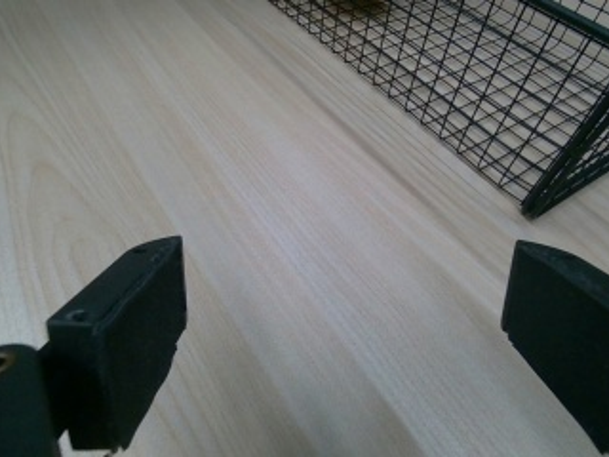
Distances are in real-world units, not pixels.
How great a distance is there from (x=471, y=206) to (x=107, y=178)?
16.4 cm

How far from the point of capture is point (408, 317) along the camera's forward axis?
0.501 ft

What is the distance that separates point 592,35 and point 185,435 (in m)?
0.18

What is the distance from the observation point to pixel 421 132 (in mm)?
217

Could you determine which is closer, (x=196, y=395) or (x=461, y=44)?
(x=196, y=395)

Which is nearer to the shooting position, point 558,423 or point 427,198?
point 558,423

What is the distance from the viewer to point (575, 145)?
0.494 ft

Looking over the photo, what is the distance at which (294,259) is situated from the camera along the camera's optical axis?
0.17 meters

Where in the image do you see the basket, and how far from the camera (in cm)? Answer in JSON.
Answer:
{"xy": [568, 162], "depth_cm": 15.8}

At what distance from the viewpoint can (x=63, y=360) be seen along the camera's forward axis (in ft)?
0.21

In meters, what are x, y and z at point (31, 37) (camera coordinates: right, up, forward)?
(-0.166, 0.116, 0.249)

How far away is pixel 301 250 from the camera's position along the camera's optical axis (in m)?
0.17

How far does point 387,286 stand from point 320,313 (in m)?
0.03

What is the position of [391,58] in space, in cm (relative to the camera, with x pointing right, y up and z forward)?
(4.9, 9.6, 23.3)

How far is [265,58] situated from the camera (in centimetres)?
25.0

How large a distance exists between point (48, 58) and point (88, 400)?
0.24m

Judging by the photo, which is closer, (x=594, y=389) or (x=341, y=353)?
(x=594, y=389)

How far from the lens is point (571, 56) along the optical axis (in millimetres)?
270
